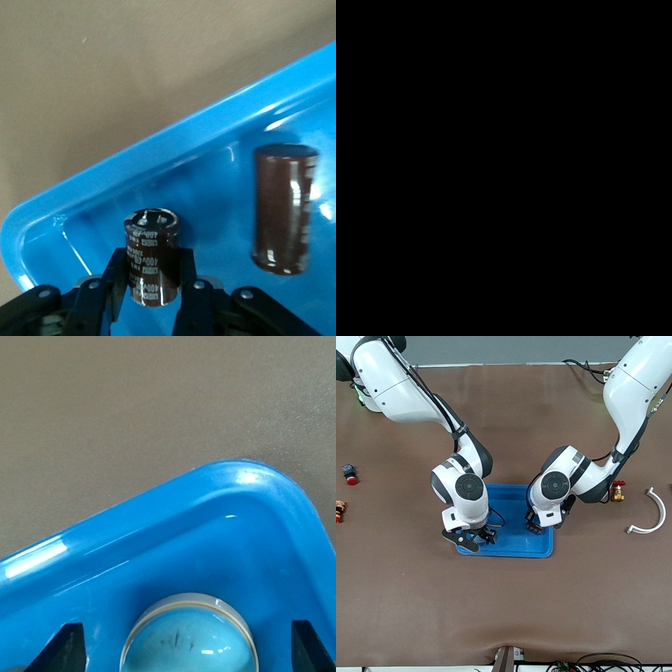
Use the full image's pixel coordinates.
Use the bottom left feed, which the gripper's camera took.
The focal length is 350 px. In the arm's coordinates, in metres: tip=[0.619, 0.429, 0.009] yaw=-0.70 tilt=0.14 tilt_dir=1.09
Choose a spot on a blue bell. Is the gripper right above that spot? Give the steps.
Blue bell: pixel (189, 653)
Going straight down, the gripper lands at: (187, 627)
Error right in the picture ≈ 0.003 m
Error up in the picture ≈ -0.002 m
Picture right, in the arm's axes = (cos(yaw), sin(yaw)) = (cos(-0.70), sin(-0.70)) = (0.765, -0.644)
Picture up, in the arm's axes = (-sin(yaw), cos(yaw)) = (0.644, 0.765)
Move = error right × picture right + error up × picture up = 0.003 × (0.765, -0.644) + (-0.002) × (0.644, 0.765) = (0.001, -0.003) m
Target = tip + move = (0.619, 0.429) + (0.001, -0.003) = (0.620, 0.426) m
Length of the move = √(0.001² + (-0.003)²) = 0.003 m
Lined up (within 0.02 m)? 0.003 < 0.02, so yes
